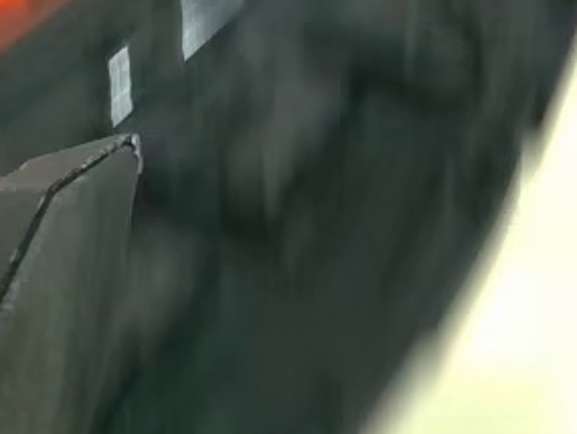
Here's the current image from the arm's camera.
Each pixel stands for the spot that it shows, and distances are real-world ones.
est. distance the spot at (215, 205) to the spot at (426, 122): 2.2 in.
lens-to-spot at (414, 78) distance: 8.2 in.
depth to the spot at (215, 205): 7.2 in.
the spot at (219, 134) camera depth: 7.8 in.
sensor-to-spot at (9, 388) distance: 2.7 in.
